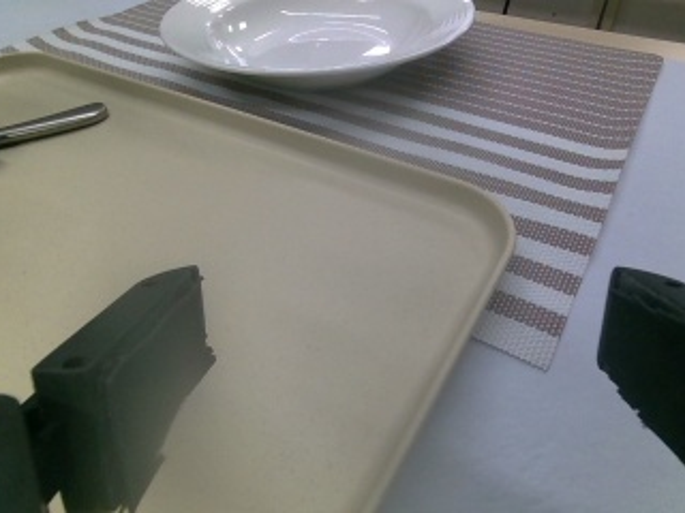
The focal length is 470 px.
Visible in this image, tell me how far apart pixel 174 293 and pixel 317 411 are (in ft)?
0.272

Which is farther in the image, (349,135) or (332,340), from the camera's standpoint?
(349,135)

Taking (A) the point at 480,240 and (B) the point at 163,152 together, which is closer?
(A) the point at 480,240

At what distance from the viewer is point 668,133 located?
247mm

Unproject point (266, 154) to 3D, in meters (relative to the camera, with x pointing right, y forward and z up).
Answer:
(-0.039, 0.245, 0.053)

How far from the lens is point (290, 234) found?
0.663ft

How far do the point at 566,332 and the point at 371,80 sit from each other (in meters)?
0.210

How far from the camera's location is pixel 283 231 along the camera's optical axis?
20.3cm

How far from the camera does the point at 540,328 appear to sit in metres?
0.166

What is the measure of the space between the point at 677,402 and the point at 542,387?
0.077 metres

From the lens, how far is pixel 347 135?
258 mm

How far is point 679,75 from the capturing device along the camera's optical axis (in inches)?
11.61

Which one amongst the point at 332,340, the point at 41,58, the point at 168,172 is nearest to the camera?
the point at 332,340

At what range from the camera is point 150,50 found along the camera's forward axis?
364mm

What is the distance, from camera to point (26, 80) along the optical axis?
32.7 cm

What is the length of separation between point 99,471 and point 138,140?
0.236 m

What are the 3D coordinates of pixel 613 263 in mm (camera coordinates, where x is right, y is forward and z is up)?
(110, 185, -3)

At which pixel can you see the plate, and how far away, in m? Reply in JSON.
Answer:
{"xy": [315, 33], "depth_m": 0.359}
